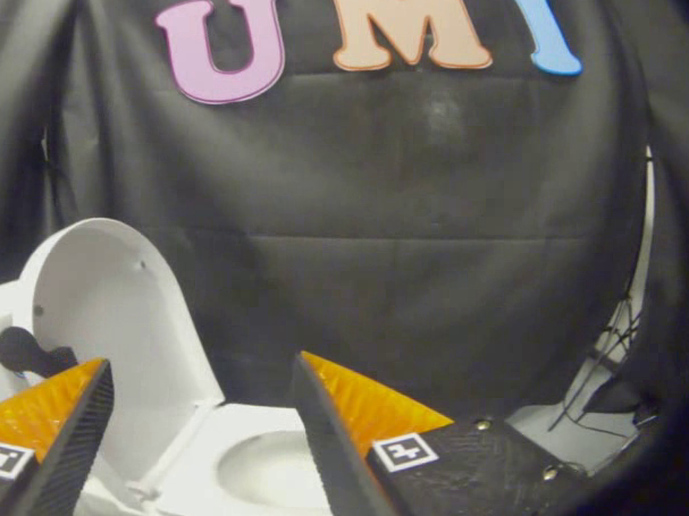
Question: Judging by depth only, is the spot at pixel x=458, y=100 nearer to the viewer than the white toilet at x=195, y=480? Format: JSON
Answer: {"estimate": false}

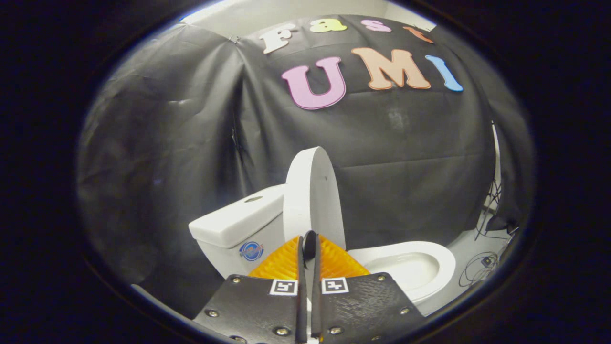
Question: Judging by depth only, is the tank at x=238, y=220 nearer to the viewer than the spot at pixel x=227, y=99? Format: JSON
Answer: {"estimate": true}

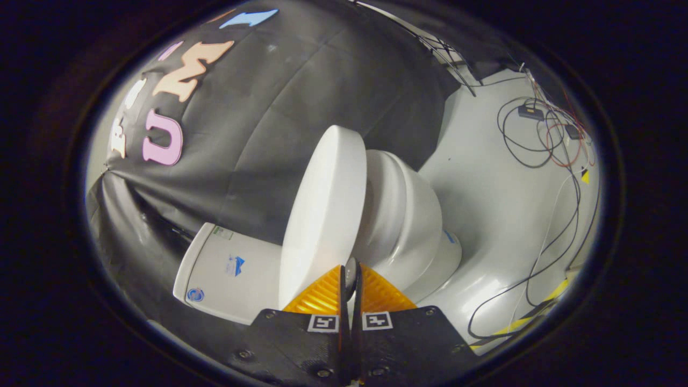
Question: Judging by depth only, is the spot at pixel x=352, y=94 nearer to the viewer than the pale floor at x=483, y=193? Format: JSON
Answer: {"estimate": false}

